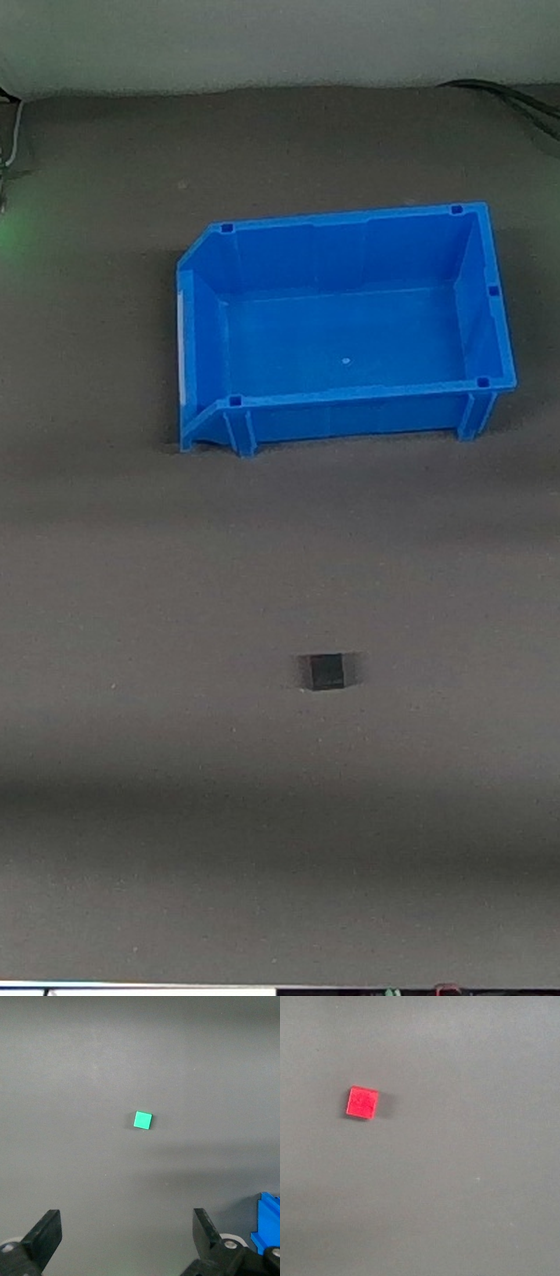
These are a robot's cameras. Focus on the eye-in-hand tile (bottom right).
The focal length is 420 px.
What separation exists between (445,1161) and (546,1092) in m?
0.168

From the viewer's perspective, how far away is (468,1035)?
574 millimetres

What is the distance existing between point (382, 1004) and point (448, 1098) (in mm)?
155

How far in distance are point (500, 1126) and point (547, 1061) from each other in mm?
108

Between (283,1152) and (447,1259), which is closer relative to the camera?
(283,1152)

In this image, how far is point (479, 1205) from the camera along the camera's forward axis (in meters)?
0.615

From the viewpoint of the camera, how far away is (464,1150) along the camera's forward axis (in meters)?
0.599

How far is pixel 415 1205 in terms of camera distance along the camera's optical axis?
0.605 metres

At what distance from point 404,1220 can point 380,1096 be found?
183mm

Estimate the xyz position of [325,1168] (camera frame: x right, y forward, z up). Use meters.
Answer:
(-0.134, 0.582, -0.047)

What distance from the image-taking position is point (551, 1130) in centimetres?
60.7

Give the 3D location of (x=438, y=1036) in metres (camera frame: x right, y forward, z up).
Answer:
(0.024, 0.570, 0.134)

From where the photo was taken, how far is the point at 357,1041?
1.835ft

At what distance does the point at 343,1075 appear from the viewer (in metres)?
0.564

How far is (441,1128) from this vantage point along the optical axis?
1.939ft

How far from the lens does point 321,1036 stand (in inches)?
21.77

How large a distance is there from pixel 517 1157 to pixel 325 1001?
34.1cm

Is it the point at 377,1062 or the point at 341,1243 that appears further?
the point at 341,1243

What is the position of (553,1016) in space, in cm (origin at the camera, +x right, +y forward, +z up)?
(17.6, 58.2, 15.9)

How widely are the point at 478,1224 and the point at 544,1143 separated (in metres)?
0.148

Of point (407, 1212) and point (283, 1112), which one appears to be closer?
point (283, 1112)
